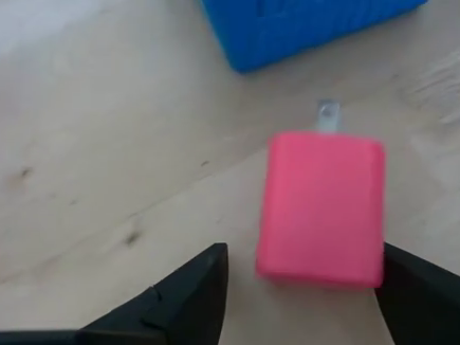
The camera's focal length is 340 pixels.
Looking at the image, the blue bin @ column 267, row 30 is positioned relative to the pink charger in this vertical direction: up.
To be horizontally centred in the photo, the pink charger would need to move left.
